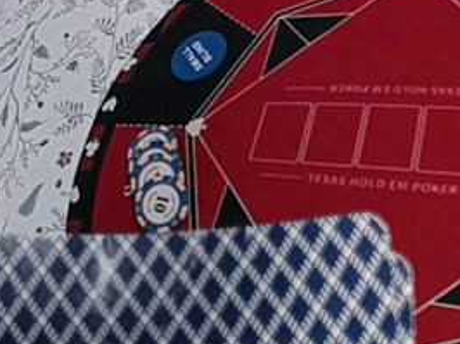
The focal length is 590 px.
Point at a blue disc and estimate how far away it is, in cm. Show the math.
Position in the image: (198, 59)
Edge pixels: (172, 70), (226, 43)
Apparent span = √((226 − 172)² + (70 − 43)²) = 60 px
Physical span ≈ 4.8 cm
Distance = focal length × physical span ÷ apparent span = 590 × 4.8 ÷ 60 = 47.2 cm
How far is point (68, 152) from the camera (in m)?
0.490
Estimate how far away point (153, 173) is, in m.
0.410
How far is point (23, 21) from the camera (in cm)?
64.1
